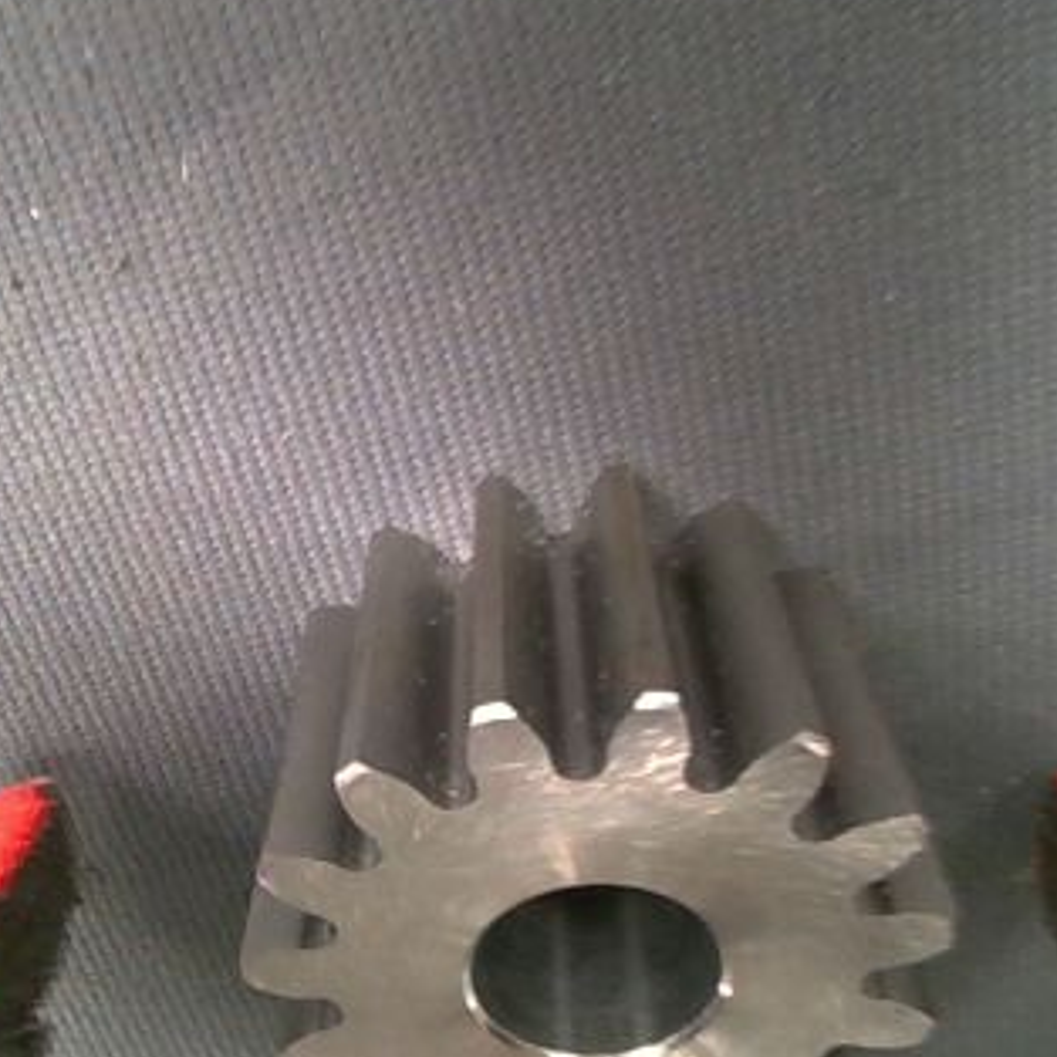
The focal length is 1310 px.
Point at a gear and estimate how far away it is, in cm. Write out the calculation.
Location: (491, 954)
Endpoints: (288, 765), (945, 905)
Size in the image = sqrt((945 - 288)^2 + (905 - 765)^2) = 672 px
Actual size ≈ 4.1 cm
Depth = focal length * actual size / size in the image = 1310 * 4.1 / 672 = 8.0 cm
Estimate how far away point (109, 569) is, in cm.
9.0
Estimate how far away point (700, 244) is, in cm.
7.8
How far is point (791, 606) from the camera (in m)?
0.087
